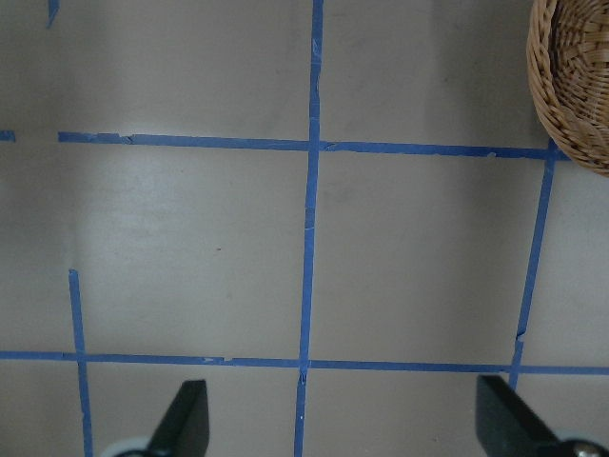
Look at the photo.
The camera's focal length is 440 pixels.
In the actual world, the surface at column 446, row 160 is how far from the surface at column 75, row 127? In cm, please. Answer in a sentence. My estimate is 36.3 centimeters.
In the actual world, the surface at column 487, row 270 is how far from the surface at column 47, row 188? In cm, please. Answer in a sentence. My estimate is 45.9 centimeters.
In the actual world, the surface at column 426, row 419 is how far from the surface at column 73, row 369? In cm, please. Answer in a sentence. My estimate is 40.2 centimeters.
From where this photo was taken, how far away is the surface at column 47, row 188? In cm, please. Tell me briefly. 44.2 centimeters from the camera.
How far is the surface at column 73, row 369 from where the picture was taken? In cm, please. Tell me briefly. 49.0 centimeters from the camera.
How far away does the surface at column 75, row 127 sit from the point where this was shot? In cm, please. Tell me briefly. Around 42.7 centimeters.
